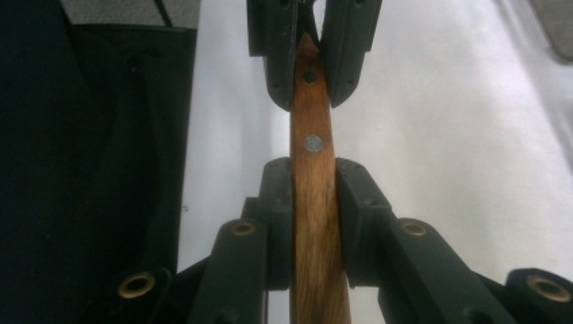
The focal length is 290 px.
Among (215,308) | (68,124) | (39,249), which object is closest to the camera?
(215,308)

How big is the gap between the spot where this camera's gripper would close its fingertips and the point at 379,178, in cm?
5.9

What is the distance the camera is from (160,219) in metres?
0.164

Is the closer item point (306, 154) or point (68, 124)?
point (306, 154)

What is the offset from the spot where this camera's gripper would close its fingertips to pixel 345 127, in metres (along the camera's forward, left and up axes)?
(0.052, -0.024, 0.026)

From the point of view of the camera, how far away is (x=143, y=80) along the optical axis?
0.227m

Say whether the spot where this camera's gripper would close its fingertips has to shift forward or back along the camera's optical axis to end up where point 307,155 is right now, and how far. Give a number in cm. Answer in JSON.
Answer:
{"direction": "back", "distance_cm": 3.2}

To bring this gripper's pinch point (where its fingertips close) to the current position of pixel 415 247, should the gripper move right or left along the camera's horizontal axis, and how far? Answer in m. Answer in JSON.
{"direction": "right", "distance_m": 0.018}

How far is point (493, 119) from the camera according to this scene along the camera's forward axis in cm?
17.6

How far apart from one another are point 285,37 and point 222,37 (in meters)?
0.115

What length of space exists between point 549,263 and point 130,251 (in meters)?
0.218

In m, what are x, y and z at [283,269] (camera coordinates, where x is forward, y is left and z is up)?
(0.069, 0.001, -0.025)

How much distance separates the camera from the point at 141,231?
0.528 ft

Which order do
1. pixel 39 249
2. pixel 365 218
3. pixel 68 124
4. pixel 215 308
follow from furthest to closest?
1. pixel 68 124
2. pixel 39 249
3. pixel 365 218
4. pixel 215 308

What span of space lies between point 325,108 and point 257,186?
70 millimetres

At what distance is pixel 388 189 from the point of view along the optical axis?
153 millimetres

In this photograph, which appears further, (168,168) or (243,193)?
(168,168)

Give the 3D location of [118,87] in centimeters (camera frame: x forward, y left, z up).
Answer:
(20.7, 11.9, 5.3)

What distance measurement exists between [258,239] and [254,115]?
0.108 m

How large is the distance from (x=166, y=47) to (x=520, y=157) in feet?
0.936

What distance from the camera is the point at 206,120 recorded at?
157 millimetres

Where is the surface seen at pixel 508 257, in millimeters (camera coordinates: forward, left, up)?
(148, -113, -48)

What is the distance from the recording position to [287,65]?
0.083 metres

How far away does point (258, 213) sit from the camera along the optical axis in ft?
0.231

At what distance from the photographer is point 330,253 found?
0.227 feet

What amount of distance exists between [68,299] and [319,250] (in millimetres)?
139

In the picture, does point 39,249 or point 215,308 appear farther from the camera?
point 39,249
